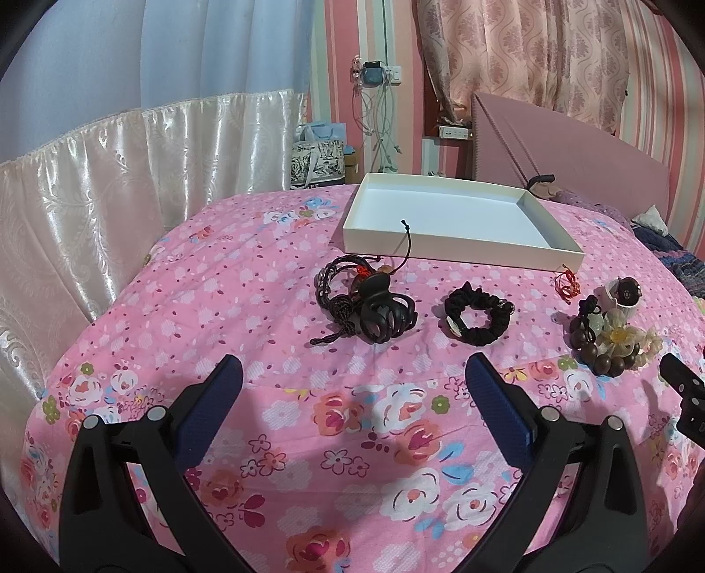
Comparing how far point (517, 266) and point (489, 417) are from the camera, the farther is point (517, 266).
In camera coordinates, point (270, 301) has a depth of 269 mm.
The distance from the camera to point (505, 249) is 289 mm.
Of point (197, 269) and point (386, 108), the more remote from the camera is point (386, 108).
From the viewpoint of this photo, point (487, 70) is 894 mm away.
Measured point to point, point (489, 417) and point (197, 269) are 343 mm apart.
